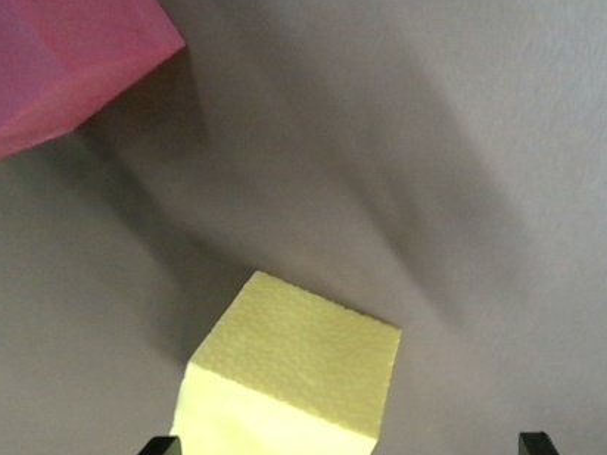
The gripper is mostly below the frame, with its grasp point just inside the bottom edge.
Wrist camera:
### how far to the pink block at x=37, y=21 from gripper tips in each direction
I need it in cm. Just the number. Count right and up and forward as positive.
-7.1, 11.2, -2.0

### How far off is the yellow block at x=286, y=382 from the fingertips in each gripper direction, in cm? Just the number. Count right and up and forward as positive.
-2.1, 1.3, 1.2

